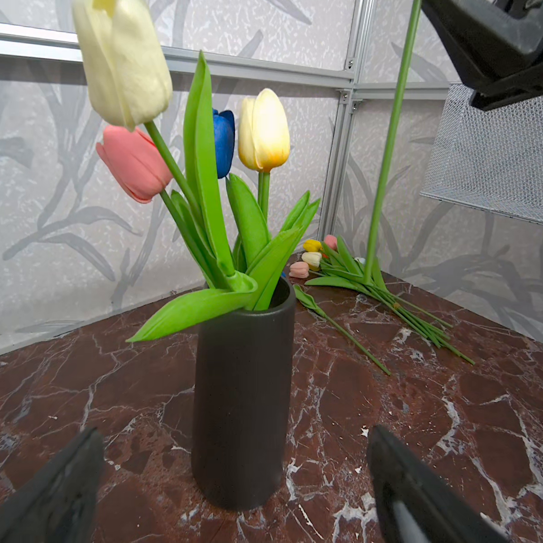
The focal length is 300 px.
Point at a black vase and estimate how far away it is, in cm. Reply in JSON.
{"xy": [246, 340], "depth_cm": 21.7}
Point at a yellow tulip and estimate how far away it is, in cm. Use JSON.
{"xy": [123, 55], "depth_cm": 11.0}
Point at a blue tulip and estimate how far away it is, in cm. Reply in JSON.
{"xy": [222, 119], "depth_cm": 20.8}
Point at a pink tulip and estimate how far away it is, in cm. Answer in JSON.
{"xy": [129, 153], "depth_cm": 18.3}
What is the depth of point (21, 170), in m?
0.435
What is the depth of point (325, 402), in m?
0.411
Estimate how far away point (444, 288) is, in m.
0.696
